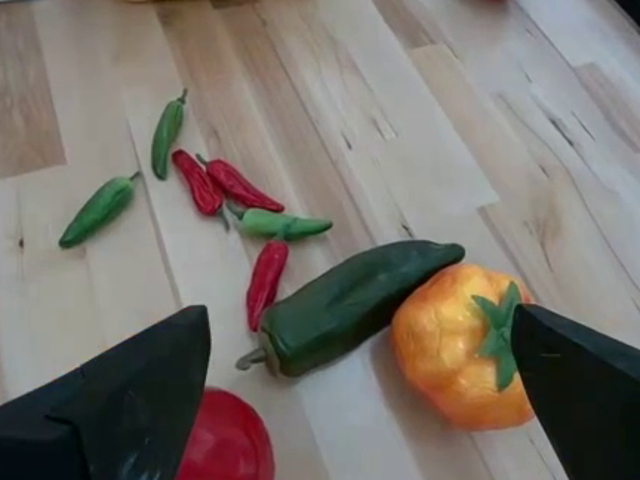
1. From the camera's view, can you rule out the orange pepper seen at column 451, row 347 being to the left of the red tomato seen at column 227, row 467?
yes
2. If motion from the red tomato seen at column 227, row 467's position to the orange pepper seen at column 451, row 347's position continued one more equal step, would it end up to the right or left of the orange pepper seen at column 451, row 347?
right
